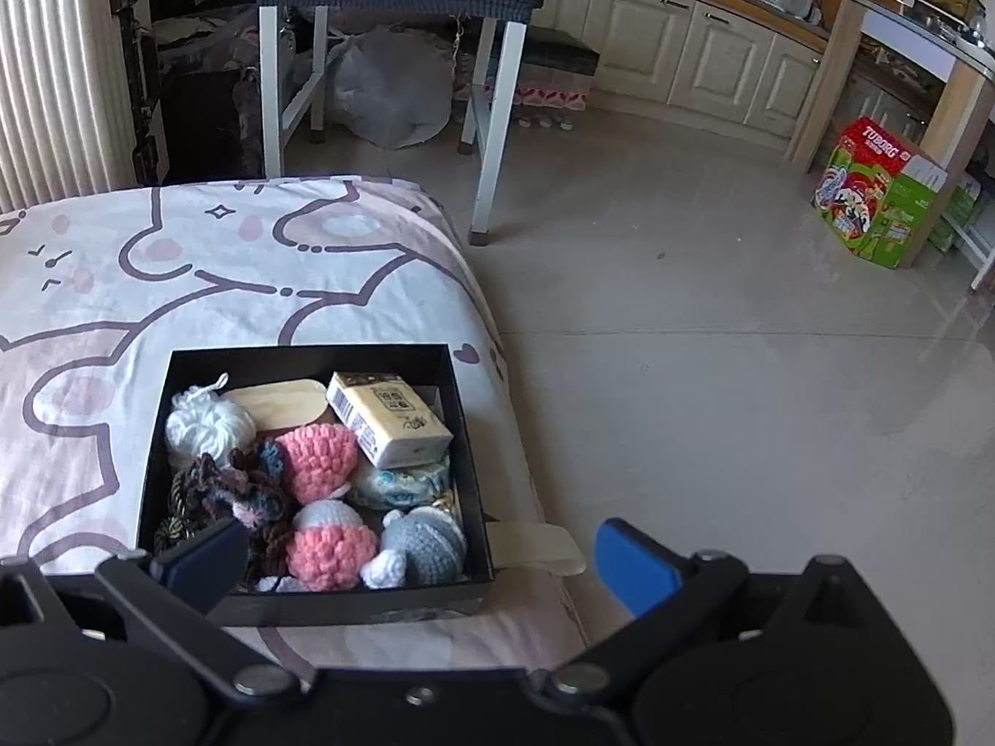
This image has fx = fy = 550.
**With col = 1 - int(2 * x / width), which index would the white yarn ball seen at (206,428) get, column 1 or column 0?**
column 1

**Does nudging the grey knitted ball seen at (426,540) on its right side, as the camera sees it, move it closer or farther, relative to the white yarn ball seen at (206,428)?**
closer

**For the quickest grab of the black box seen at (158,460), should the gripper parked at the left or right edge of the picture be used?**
left

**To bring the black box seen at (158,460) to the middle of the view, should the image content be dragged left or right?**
right

